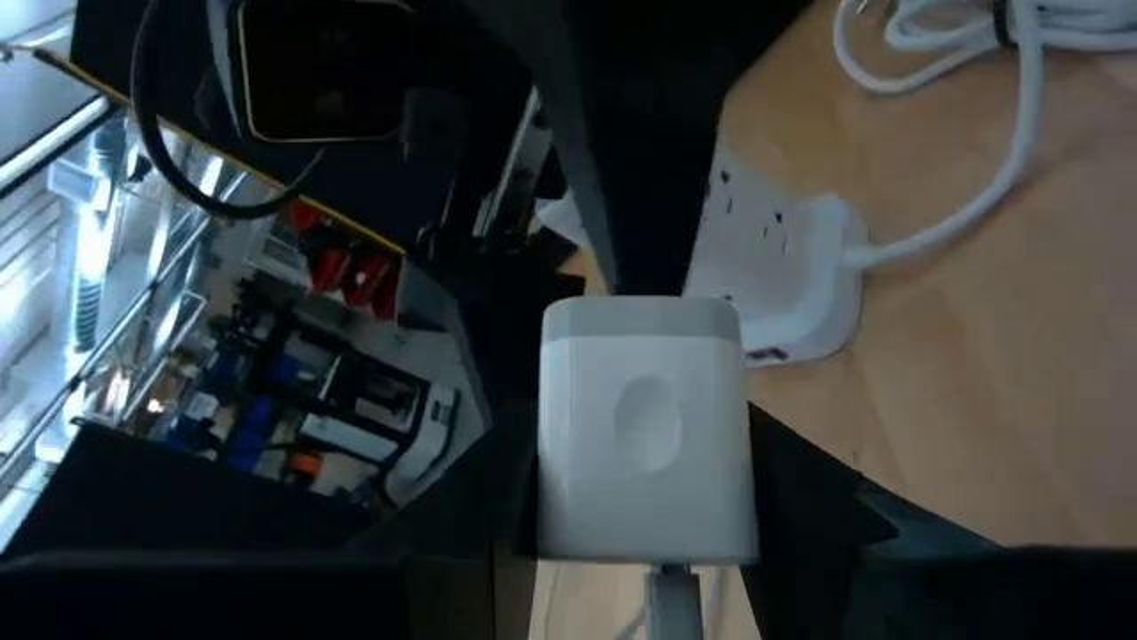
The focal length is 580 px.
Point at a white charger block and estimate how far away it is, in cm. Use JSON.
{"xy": [642, 424], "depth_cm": 8.2}
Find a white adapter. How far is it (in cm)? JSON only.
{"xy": [771, 265], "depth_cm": 26.0}
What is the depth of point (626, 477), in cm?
8.0
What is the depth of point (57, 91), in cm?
293.4
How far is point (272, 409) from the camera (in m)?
3.144
